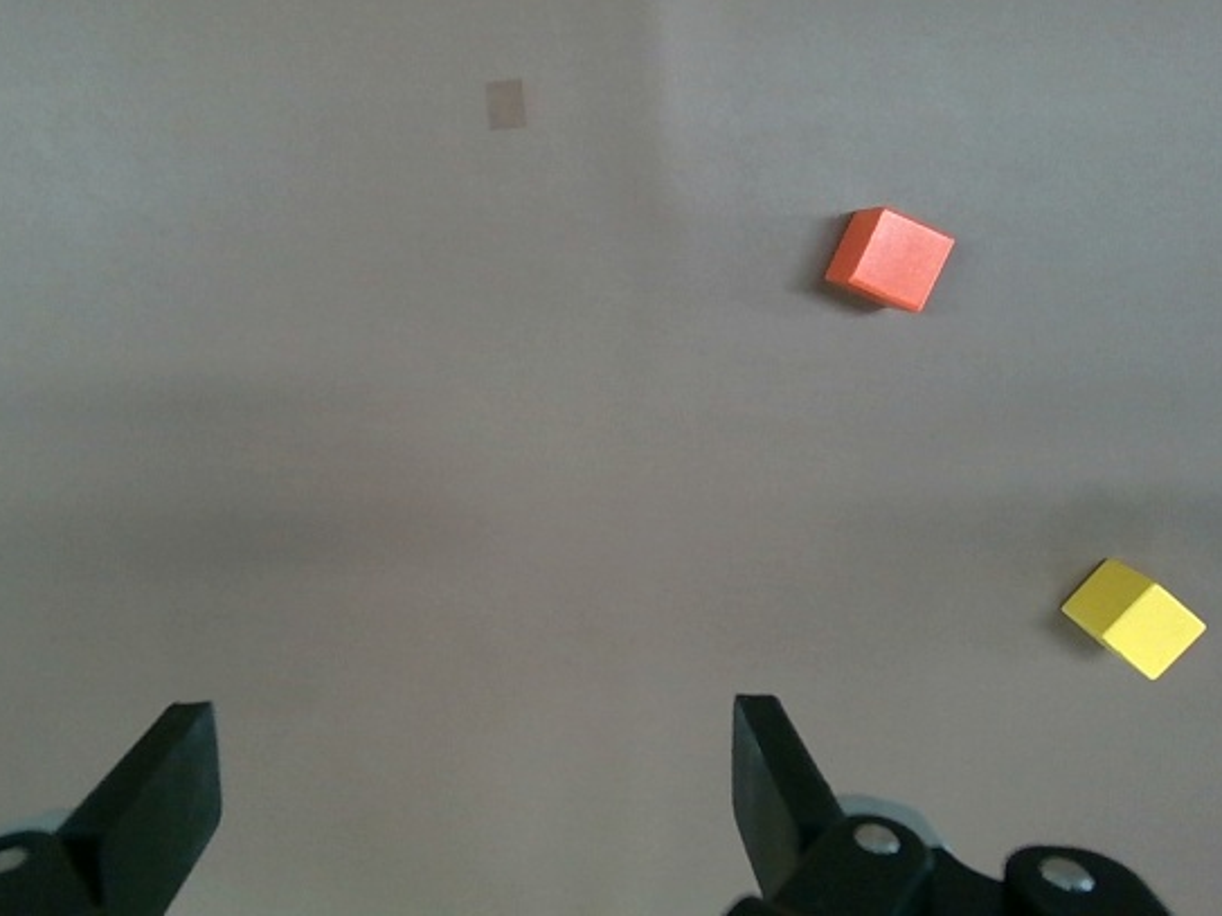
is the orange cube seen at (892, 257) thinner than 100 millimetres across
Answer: Yes
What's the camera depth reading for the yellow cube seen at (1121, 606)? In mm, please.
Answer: 560 millimetres
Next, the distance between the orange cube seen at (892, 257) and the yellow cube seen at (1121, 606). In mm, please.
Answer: 278 millimetres
